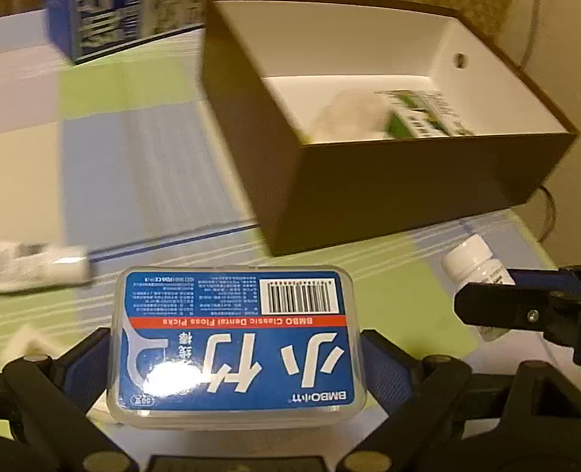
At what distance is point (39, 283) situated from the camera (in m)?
0.284

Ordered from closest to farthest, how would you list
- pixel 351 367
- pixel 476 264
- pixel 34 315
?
pixel 351 367 < pixel 476 264 < pixel 34 315

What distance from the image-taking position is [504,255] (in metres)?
0.425

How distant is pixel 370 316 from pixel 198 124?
0.824 feet

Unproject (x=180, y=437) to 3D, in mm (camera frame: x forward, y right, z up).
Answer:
(255, -66, -126)

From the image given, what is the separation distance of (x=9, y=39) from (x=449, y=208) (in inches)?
22.43

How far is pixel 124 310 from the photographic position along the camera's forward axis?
0.455 ft

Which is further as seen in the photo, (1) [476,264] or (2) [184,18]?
(2) [184,18]

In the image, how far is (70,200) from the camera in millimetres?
345

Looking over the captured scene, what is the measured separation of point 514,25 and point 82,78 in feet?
2.952

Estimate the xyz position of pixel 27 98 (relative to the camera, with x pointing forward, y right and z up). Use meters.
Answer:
(0.405, -0.278, 0.148)

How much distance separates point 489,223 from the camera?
451 millimetres

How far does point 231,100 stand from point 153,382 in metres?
0.301

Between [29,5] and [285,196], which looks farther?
[29,5]

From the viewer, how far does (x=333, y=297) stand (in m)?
0.154

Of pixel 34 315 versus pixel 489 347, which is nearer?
pixel 34 315

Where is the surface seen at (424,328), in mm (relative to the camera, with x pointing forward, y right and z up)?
(350, 110, -74)

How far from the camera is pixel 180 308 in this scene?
142mm

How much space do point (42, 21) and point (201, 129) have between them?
0.325m

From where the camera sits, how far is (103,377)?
0.406 ft

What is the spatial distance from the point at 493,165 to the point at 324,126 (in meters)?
0.166

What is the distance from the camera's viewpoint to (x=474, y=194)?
1.340 feet

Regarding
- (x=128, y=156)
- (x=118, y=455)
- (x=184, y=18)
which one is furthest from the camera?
(x=184, y=18)
